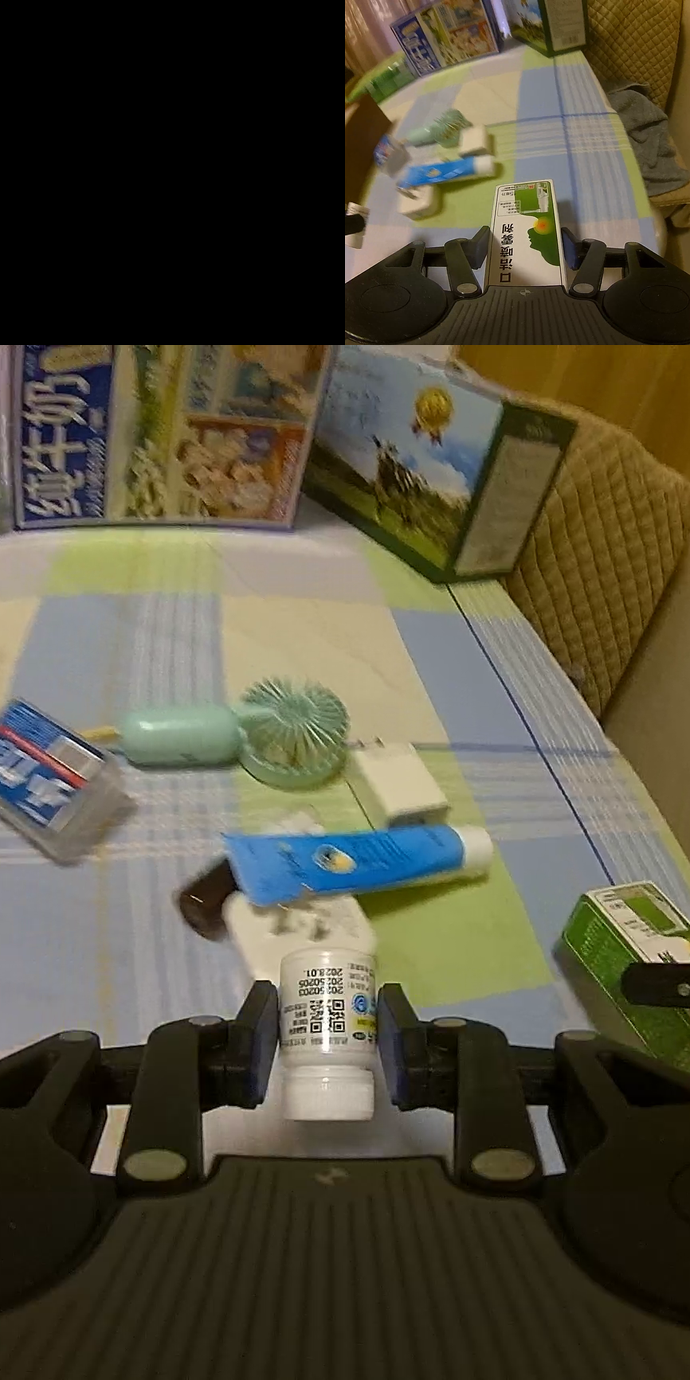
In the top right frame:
what is distance of the green carton at pixel 528,233 to the camera
A rough figure will do. Spell it out.
Answer:
Thirteen centimetres
Is it the case that point 653,100 lies farther from the camera than point 530,103?
Answer:
Yes
How far into the scene is point 511,82, counting from the camera? A rough figure will do. Spell it out.
Answer:
Thirty-nine centimetres
Tell me how far into the scene point 446,74 sits, measured from the camera. A rough figure will do. Spell it out.
Answer:
Fifty-one centimetres
How far is point 446,74 from point 524,240? A rough figure will do. Spell it out.
Answer:
Fifty-five centimetres
